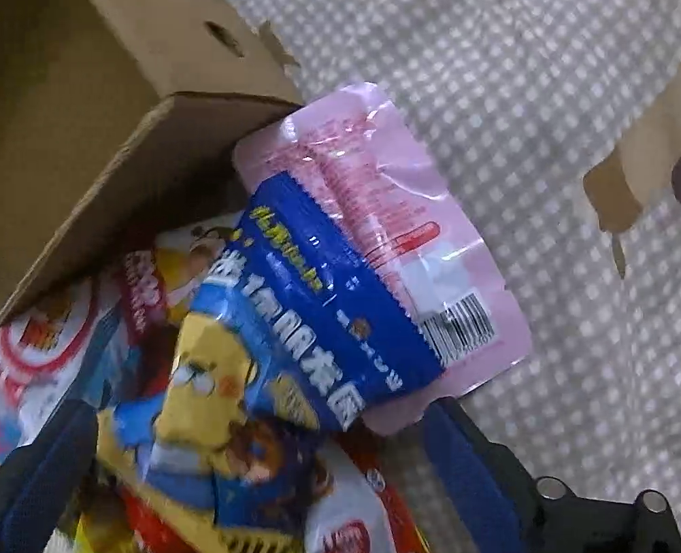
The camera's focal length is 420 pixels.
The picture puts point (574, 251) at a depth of eleven centimetres.
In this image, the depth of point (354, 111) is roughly fourteen centimetres.
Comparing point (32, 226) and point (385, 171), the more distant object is point (32, 226).
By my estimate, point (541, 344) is twelve centimetres from the camera.
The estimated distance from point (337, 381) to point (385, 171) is seven centimetres.
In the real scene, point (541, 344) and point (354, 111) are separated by ten centimetres, point to point.
